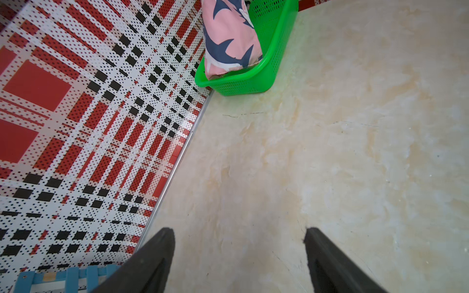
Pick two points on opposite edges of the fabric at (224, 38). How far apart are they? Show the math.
Real size ≈ 12.6 cm
Edge pixels: (204, 39), (257, 37)
Apparent size = √((257 − 204)² + (39 − 37)²) = 53 px
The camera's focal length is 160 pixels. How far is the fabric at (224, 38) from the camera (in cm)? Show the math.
Distance from the camera = focal length × real size / apparent size = 160 × 12.6 / 53 = 38.0 cm
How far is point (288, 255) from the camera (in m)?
0.267
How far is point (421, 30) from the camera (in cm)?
29.6
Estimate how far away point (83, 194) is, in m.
0.427
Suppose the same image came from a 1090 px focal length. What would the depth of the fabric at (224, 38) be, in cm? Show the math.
Distance from the camera = focal length × real size / apparent size = 1090 × 12.6 / 53 = 259.1 cm
